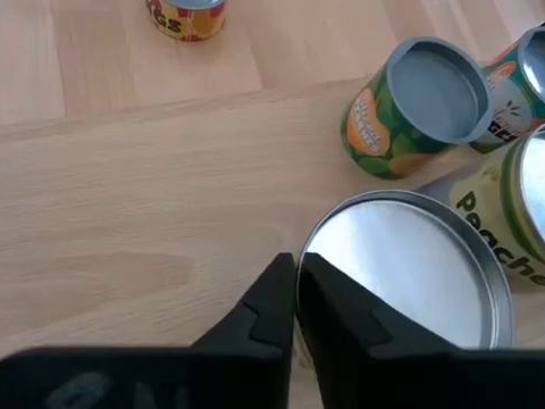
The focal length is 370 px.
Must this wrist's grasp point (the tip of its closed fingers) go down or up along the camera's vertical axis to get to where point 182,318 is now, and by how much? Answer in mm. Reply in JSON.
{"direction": "down", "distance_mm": 38}

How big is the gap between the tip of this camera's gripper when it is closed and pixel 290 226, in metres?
0.10

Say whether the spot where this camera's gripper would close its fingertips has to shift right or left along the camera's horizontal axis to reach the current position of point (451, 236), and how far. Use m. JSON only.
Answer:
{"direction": "right", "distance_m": 0.056}

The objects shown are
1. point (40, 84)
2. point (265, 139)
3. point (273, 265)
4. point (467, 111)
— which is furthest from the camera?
point (40, 84)

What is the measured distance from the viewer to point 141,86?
262 millimetres

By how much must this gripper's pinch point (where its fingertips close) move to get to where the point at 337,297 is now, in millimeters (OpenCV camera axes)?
(4, 0, -36)

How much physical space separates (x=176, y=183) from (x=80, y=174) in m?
0.05

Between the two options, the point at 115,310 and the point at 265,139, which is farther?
the point at 265,139

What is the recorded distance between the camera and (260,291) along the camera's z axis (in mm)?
74

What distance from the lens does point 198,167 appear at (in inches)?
8.15

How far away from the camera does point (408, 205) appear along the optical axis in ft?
0.44

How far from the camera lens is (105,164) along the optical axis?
0.20m

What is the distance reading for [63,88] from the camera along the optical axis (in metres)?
0.25

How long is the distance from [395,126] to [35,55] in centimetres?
24.3

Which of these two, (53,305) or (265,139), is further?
(265,139)

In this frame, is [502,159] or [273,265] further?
[502,159]

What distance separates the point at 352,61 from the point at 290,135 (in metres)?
0.13

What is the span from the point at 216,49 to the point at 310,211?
6.22 inches

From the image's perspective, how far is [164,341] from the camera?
17.8 cm

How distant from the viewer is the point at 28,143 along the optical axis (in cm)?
18.9

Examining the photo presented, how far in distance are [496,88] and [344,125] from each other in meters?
0.10

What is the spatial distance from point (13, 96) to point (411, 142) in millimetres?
251

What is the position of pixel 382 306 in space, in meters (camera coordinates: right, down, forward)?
(0.020, 0.019, 0.069)

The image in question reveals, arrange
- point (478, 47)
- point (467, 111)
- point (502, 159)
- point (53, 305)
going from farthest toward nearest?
point (478, 47)
point (467, 111)
point (53, 305)
point (502, 159)

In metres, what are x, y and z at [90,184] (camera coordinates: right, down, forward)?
(-0.095, -0.010, 0.190)

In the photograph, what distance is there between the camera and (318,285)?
0.08m

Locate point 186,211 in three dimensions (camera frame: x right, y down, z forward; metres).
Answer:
(-0.046, 0.004, 0.198)
